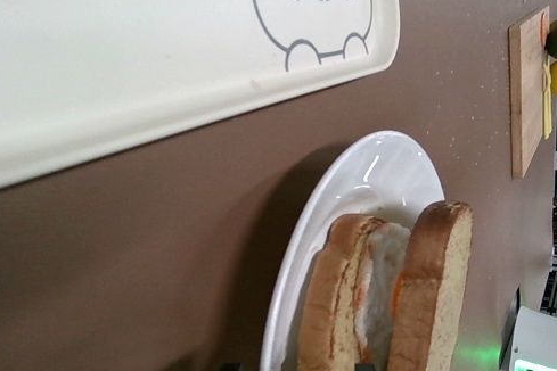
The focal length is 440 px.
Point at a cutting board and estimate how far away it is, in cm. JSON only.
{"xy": [529, 56], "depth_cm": 70.0}
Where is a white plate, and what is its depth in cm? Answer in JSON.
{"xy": [384, 176], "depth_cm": 25.9}
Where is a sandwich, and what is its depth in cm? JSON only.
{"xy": [384, 296], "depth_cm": 23.6}
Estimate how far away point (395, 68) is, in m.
0.310
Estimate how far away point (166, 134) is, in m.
0.150
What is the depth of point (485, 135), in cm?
55.3
